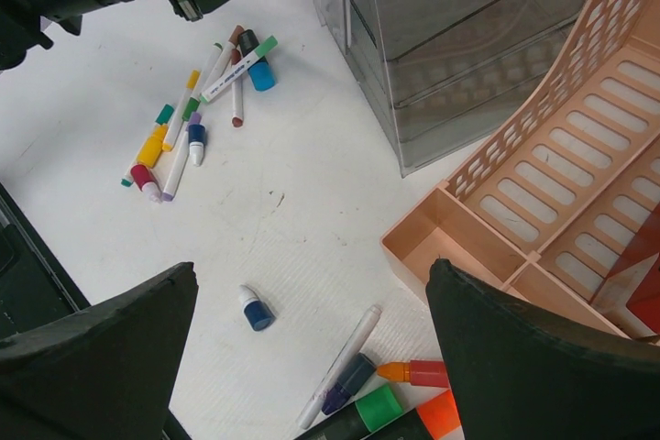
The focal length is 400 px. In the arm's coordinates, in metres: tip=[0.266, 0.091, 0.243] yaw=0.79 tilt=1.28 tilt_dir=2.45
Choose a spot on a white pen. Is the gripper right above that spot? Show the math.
White pen: pixel (361, 332)
Going straight down, the gripper lands at: (385, 337)
Offset right in the picture ≈ -0.020 m
Offset up in the picture ≈ 0.004 m
Picture right, in the arm's axes = (cos(yaw), sin(yaw)) = (cos(0.79), sin(0.79)) = (0.704, 0.710)
Picture up, in the arm's axes = (-sin(yaw), cos(yaw)) = (-0.710, 0.704)
Move = offset right × picture right + offset up × picture up = -0.020 × (0.704, 0.710) + 0.004 × (-0.710, 0.704) = (-0.017, -0.011) m
Target = tip + move = (0.266, 0.091) + (-0.017, -0.011) = (0.249, 0.080) m
Length of the move = √((-0.017)² + (-0.011)²) = 0.02025 m
Lined up (within 0.02 m)? 0.02025 ≥ 0.02, so no
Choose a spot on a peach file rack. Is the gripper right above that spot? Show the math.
Peach file rack: pixel (533, 215)
Going straight down, the gripper lands at: (385, 337)
Offset right in the picture ≈ 0.140 m
Offset up in the picture ≈ 0.100 m
Picture right, in the arm's axes = (cos(yaw), sin(yaw)) = (cos(0.79), sin(0.79)) = (0.704, 0.710)
Picture up, in the arm's axes = (-sin(yaw), cos(yaw)) = (-0.710, 0.704)
Move = offset right × picture right + offset up × picture up = 0.140 × (0.704, 0.710) + 0.100 × (-0.710, 0.704) = (0.028, 0.170) m
Target = tip + move = (0.266, 0.091) + (0.028, 0.170) = (0.294, 0.261) m
Length of the move = √(0.028² + 0.170²) = 0.172 m
Lined up (within 0.02 m)? 0.172 ≥ 0.02, so no
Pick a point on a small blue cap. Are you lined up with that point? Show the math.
Small blue cap: pixel (261, 75)
Going straight down, the gripper lands at: (385, 337)
Offset right in the picture ≈ -0.129 m
Offset up in the picture ≈ 0.315 m
Picture right, in the arm's axes = (cos(yaw), sin(yaw)) = (cos(0.79), sin(0.79)) = (0.704, 0.710)
Picture up, in the arm's axes = (-sin(yaw), cos(yaw)) = (-0.710, 0.704)
Move = offset right × picture right + offset up × picture up = -0.129 × (0.704, 0.710) + 0.315 × (-0.710, 0.704) = (-0.314, 0.130) m
Target = tip + move = (0.266, 0.091) + (-0.314, 0.130) = (-0.048, 0.221) m
Length of the move = √((-0.314)² + 0.130²) = 0.340 m
Lined up (within 0.02 m)? 0.340 ≥ 0.02, so no
